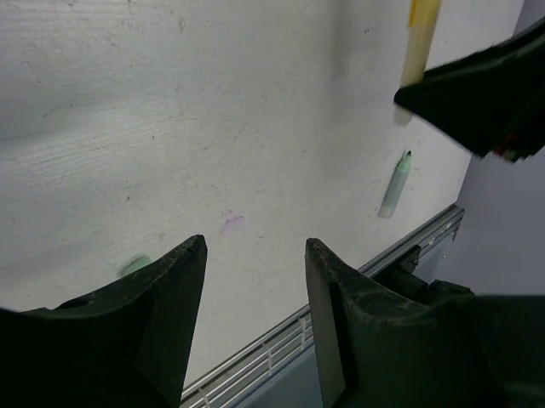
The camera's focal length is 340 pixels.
the yellow marker @ <421, 47> lateral position vs fingertips (mm; positive means left) ... -119
gripper approach offset of the yellow marker @ <421, 47> (mm) ... 165
